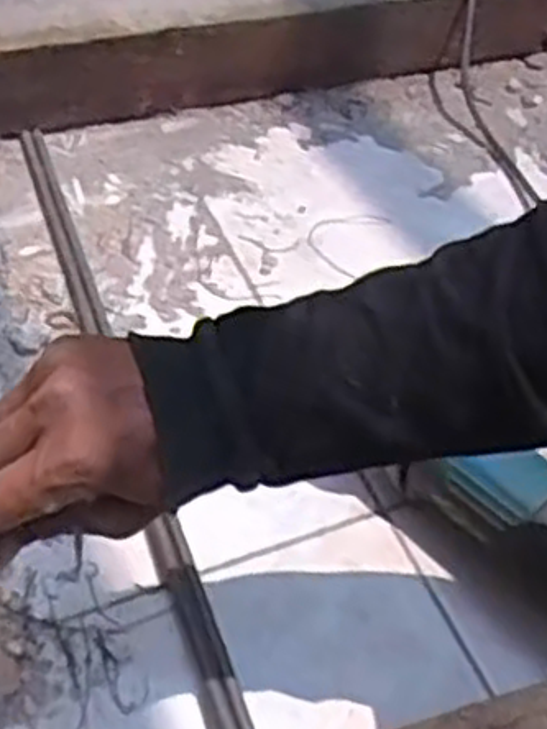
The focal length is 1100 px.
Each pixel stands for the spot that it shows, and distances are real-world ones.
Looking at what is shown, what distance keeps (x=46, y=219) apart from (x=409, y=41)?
36.7cm

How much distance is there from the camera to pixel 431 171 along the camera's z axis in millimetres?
915

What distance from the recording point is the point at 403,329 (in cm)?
43.1

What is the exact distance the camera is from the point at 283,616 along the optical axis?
639 mm

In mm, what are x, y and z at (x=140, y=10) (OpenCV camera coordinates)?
(-110, -293, 899)

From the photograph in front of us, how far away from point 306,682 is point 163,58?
530 millimetres

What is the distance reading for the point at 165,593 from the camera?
25.17 inches

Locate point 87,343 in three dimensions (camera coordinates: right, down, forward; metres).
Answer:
(-0.073, -0.009, 0.435)

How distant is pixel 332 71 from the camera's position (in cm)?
96.9

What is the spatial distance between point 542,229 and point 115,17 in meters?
0.568

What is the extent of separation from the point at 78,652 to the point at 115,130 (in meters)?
0.475

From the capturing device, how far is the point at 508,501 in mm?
619

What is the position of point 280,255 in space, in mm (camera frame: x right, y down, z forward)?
(5, -84, 832)

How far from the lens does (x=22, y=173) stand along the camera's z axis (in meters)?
0.885

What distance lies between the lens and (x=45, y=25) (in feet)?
2.889

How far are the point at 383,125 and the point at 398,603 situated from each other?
0.467 meters

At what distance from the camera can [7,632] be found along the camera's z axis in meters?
0.617
